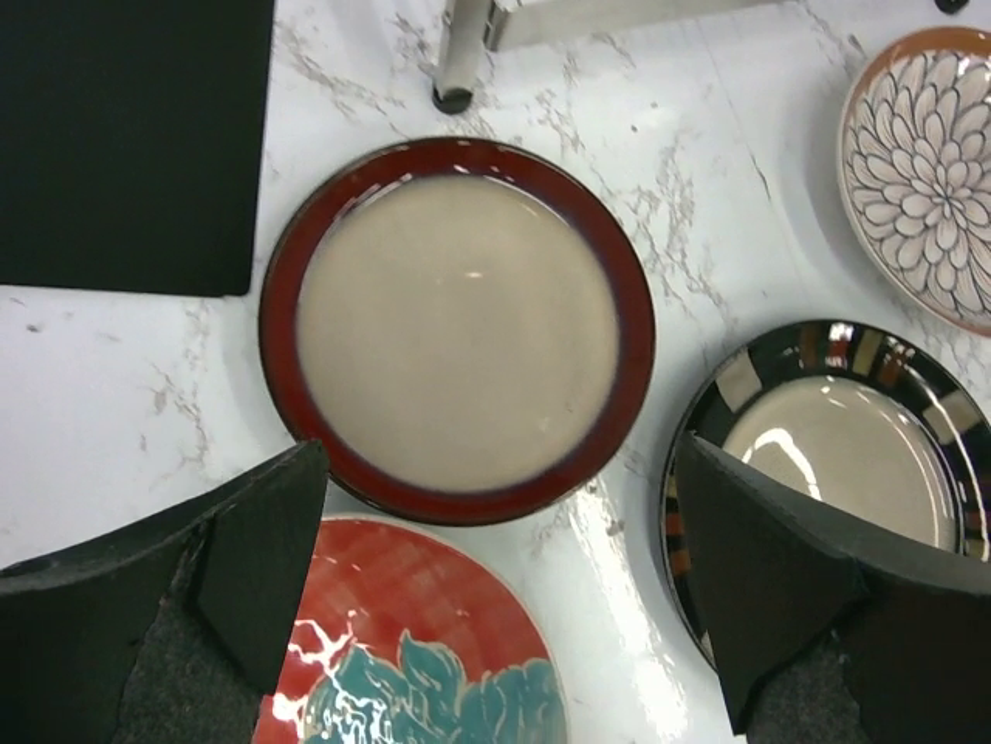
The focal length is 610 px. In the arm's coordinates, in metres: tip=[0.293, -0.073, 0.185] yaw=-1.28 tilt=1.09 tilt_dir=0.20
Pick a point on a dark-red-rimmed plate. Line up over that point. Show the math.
Dark-red-rimmed plate: pixel (457, 326)
Going straight down, the gripper lands at: (449, 477)
Error right in the image ~ 0.003 m
Error up in the image ~ 0.080 m
Image right, in the arm's axes = (cos(yaw), sin(yaw)) = (cos(-1.28), sin(-1.28)) = (0.287, -0.958)
Image up, in the arm's axes = (-sin(yaw), cos(yaw)) = (0.958, 0.287)
Move = error right * image right + error up * image up = 0.003 * (0.287, -0.958) + 0.080 * (0.958, 0.287) = (0.078, 0.020) m
Goal = tip + move = (0.293, -0.073) + (0.078, 0.020) = (0.371, -0.053) m
Distance to move = sqrt(0.078**2 + 0.020**2) = 0.081 m
Lined up before moving (within 0.02 m)? 0.081 >= 0.02, so no
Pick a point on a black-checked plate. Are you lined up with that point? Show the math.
Black-checked plate: pixel (835, 450)
Going straight down, the gripper lands at: (449, 477)
Error right in the image ~ 0.230 m
Error up in the image ~ 0.015 m
Image right, in the arm's axes = (cos(yaw), sin(yaw)) = (cos(-1.28), sin(-1.28)) = (0.287, -0.958)
Image up, in the arm's axes = (-sin(yaw), cos(yaw)) = (0.958, 0.287)
Move = error right * image right + error up * image up = 0.230 * (0.287, -0.958) + 0.015 * (0.958, 0.287) = (0.080, -0.216) m
Goal = tip + move = (0.293, -0.073) + (0.080, -0.216) = (0.373, -0.289) m
Distance to move = sqrt(0.080**2 + (-0.216)**2) = 0.230 m
Lined up (within 0.02 m)? 0.230 >= 0.02, so no
